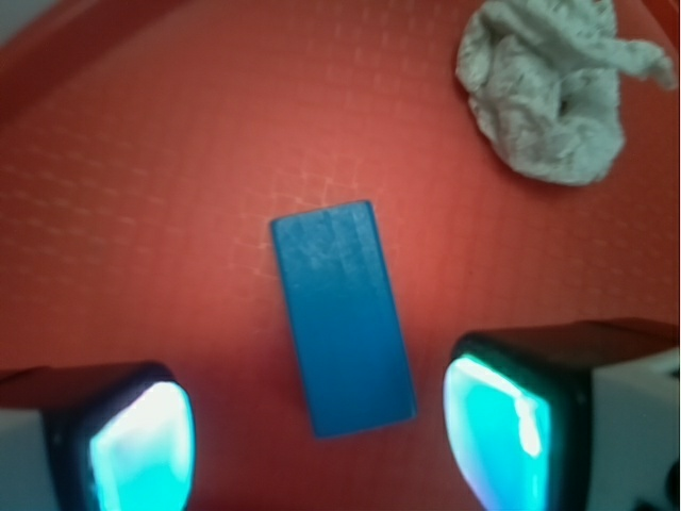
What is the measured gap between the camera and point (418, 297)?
4.37 inches

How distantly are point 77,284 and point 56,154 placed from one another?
0.04 m

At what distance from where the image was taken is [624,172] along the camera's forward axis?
117 millimetres

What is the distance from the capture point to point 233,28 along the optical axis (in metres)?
0.11

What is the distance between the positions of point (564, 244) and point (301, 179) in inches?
3.56

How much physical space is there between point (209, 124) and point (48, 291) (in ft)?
0.24

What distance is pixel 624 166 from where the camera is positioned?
11.7 centimetres

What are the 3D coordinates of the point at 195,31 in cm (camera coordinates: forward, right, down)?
(11.3, -4.3, -7.7)

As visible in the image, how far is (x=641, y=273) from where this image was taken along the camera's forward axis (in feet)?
0.38

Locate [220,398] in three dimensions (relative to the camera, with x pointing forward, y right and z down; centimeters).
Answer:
(10.7, -3.2, 4.3)

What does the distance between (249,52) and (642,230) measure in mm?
151

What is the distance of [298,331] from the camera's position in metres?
0.10

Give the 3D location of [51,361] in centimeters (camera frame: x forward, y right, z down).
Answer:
(10.5, -8.7, 3.2)

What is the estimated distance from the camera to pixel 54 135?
10.9cm

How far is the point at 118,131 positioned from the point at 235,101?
3.9cm

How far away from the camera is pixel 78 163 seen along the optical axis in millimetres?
109

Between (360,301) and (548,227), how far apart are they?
7.2 cm

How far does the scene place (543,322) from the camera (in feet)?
0.37
